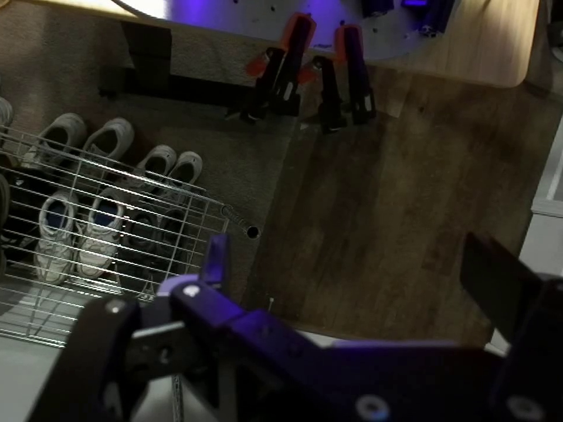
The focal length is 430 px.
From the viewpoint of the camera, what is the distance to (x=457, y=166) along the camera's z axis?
74.94 inches

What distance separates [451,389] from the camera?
0.278 ft

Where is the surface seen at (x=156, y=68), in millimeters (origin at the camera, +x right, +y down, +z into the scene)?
(-366, -418, 1253)

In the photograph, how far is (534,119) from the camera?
1977 mm

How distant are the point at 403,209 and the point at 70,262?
1.306m

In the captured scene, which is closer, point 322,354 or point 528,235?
point 322,354

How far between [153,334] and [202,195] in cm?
150.8

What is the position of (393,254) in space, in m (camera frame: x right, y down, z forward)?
(0.486, 0.187, 1.884)

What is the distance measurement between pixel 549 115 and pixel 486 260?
7.284ft

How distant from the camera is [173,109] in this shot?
5.052 ft

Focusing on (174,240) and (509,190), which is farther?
(509,190)

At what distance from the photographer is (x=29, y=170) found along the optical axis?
1.256 metres

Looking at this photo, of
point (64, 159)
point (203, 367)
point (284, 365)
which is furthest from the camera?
point (64, 159)

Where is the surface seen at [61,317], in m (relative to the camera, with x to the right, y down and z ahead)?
(-0.589, 0.285, 1.134)

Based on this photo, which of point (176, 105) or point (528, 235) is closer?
point (176, 105)

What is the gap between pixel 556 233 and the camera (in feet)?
6.386

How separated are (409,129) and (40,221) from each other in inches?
55.67

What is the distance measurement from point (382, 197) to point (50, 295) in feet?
4.220

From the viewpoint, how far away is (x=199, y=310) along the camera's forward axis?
107mm

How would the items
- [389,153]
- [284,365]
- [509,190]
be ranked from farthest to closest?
1. [509,190]
2. [389,153]
3. [284,365]

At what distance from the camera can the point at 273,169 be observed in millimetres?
1664

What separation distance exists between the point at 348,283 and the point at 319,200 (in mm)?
390

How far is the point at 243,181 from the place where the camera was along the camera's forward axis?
64.50 inches
